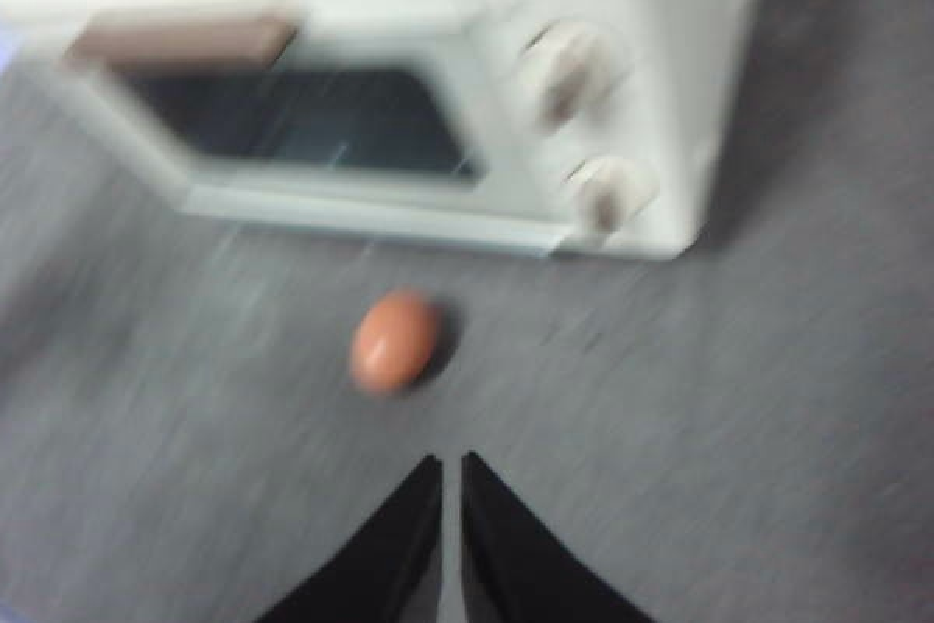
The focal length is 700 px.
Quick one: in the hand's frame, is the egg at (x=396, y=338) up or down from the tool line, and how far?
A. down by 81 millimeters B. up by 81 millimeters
A
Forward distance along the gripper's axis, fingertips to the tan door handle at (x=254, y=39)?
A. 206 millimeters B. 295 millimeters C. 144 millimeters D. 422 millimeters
A
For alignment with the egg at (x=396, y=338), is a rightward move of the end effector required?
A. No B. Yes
A
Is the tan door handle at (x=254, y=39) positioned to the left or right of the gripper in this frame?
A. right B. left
B
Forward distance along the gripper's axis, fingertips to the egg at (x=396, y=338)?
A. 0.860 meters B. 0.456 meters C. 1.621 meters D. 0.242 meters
D
